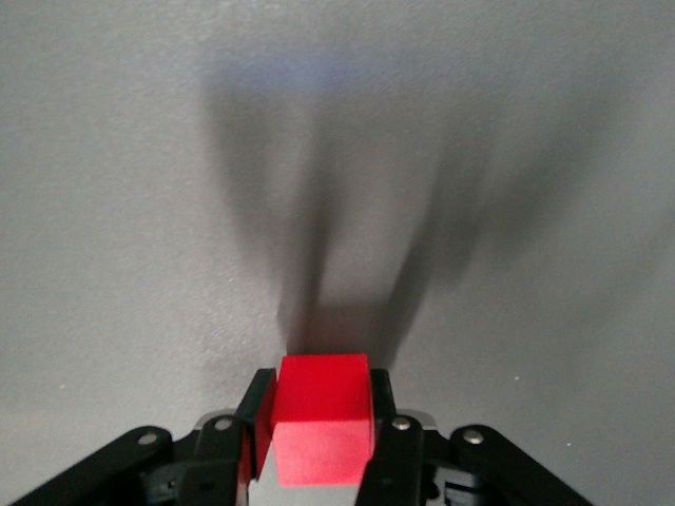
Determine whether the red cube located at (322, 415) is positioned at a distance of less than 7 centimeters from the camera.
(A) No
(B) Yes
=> A
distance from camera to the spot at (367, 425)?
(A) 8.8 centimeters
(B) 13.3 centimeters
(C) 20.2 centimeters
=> B
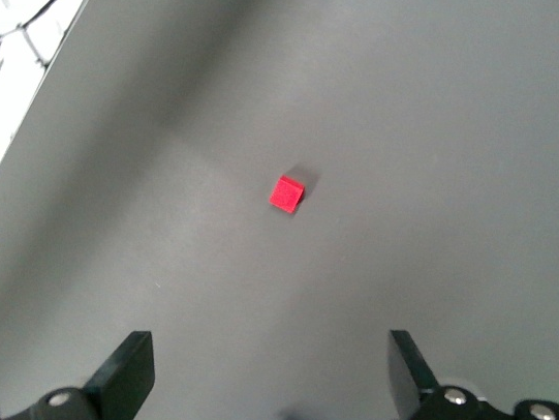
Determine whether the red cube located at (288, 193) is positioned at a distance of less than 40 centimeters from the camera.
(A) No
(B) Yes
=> A
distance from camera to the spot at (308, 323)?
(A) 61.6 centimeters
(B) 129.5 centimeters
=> A
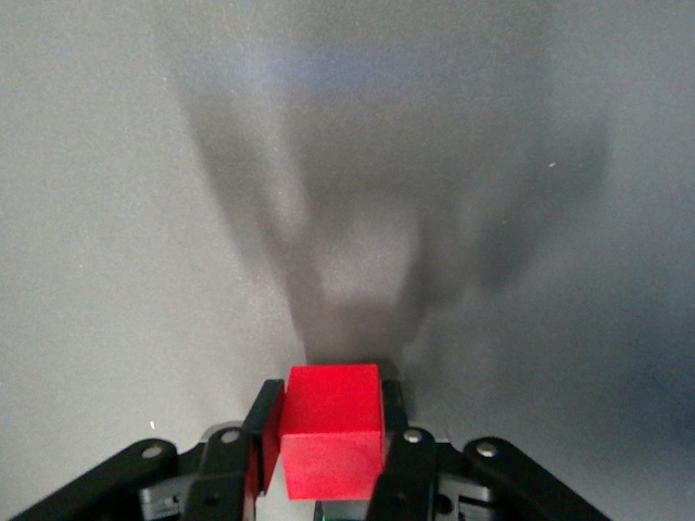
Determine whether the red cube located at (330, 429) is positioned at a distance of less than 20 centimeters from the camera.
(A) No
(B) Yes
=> B
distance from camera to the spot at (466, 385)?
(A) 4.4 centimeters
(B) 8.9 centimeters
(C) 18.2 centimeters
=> C
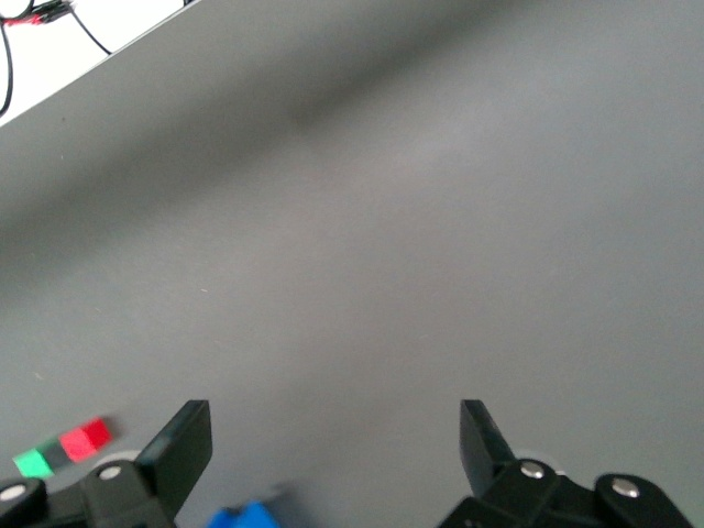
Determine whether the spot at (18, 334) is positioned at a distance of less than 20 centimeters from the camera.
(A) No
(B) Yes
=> A
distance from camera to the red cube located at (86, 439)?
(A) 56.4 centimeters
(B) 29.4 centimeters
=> A
